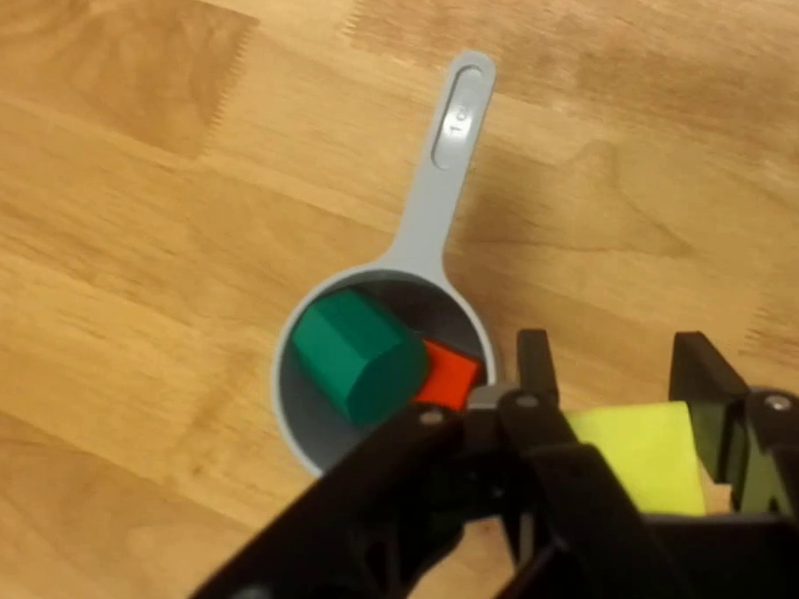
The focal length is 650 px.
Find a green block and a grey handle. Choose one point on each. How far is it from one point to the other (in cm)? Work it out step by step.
Green block: pixel (363, 357), depth: about 22.6 cm
Grey handle: pixel (414, 253), depth: about 23.6 cm
Difference across the image: about 4.1 cm
Depth difference = 23.6 - 22.6 = 1.0 cm
Total distance = sqrt(difference across the image^2 + depth difference^2) = sqrt(4.1^2 + 1.0^2) = 4.2 cm
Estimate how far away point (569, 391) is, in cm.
28.3
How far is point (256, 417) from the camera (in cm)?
30.7
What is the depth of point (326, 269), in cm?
30.5
